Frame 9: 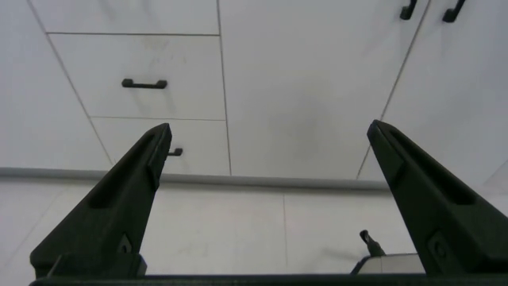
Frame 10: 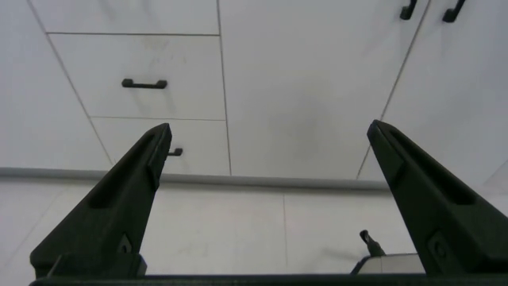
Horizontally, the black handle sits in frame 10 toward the left.
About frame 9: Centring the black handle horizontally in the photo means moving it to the right.
